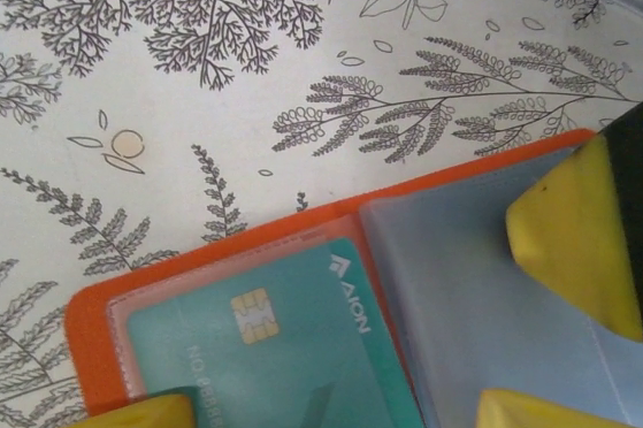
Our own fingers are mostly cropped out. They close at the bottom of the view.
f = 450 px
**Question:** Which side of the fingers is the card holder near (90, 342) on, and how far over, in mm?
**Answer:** Estimate: 54 mm left.

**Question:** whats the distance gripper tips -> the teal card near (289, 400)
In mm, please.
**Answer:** About 11 mm from the teal card near (289, 400).

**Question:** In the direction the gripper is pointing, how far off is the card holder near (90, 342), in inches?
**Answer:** 0.4 in or so.

